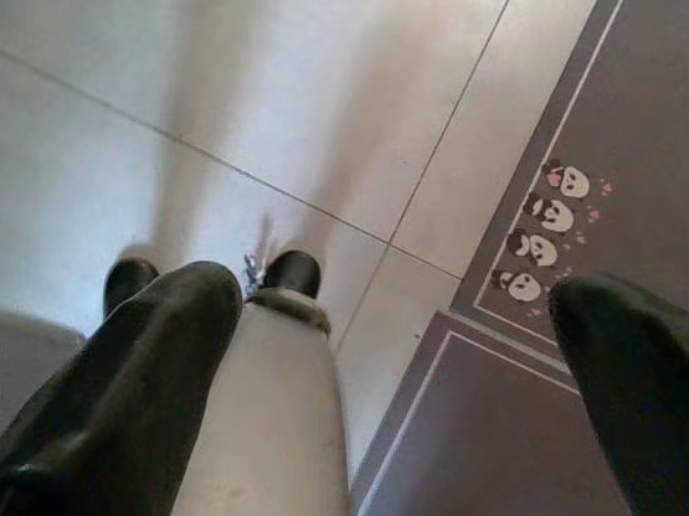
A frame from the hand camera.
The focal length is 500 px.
The direct distance between the surface at <486, 176> and the surface at <98, 293> works out to 504 millimetres.
The direct distance between the surface at <562, 115> and the surface at <184, 315> works out to 677 millimetres.
The direct distance between the surface at <407, 444> and the surface at <221, 294> works out to 644 millimetres.
Looking through the camera, the surface at <562, 115> is about 646 millimetres away.
In camera coordinates, the surface at <486, 176> has a depth of 644 millimetres.
The surface at <184, 315> has a depth from the camera of 77 millimetres.
The surface at <98, 293> is farther from the camera than the surface at <677, 403> by 542 millimetres.
